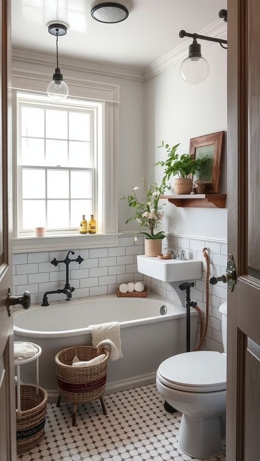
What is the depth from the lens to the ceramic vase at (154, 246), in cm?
354.1
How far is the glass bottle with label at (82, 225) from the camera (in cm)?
376.6
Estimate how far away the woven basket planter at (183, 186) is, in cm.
315.6
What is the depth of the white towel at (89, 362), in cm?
267.2
